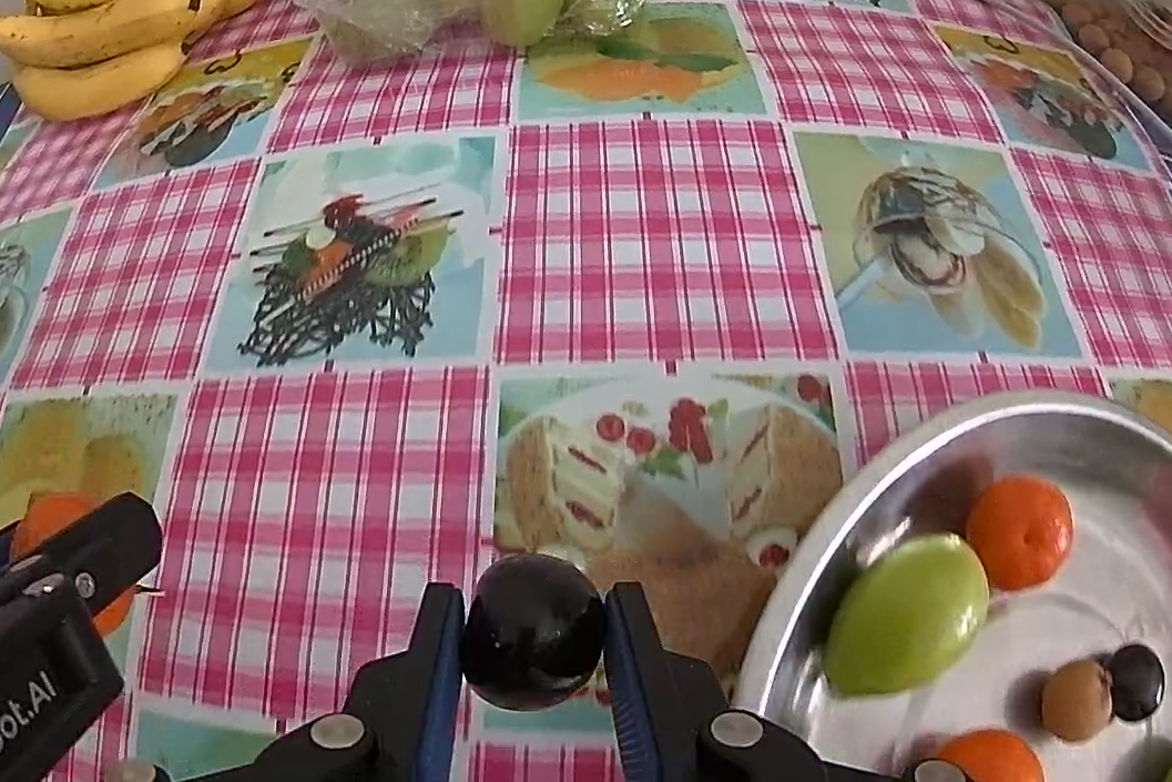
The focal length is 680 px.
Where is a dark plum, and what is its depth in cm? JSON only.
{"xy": [532, 647], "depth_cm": 10.6}
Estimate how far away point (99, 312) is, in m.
0.278
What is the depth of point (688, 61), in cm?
29.4
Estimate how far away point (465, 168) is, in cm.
27.8
